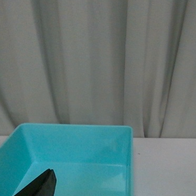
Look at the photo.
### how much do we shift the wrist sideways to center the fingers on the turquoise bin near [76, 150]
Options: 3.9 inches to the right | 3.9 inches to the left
3.9 inches to the left

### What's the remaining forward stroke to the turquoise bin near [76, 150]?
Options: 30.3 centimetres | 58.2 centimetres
30.3 centimetres

